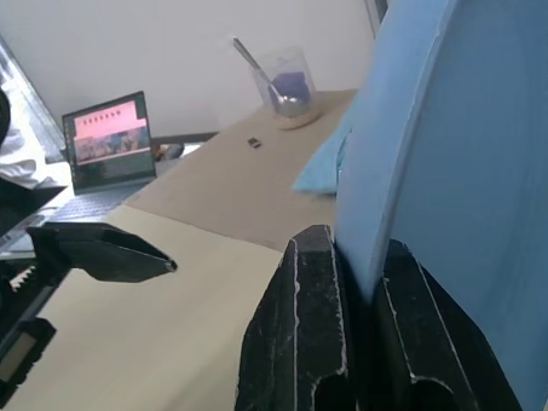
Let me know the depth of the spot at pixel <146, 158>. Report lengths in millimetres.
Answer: 1180
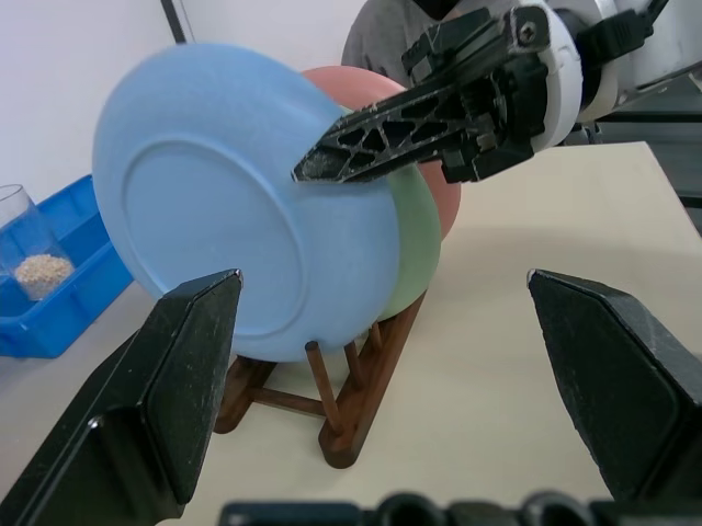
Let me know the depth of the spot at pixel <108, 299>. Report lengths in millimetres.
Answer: 460
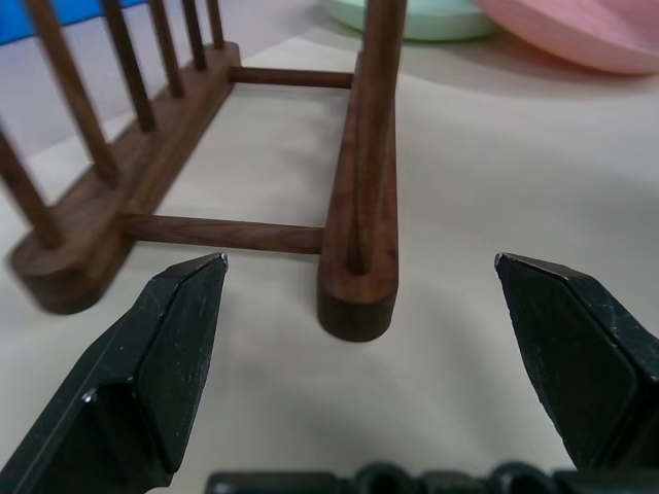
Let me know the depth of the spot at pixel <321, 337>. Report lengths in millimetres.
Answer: 120
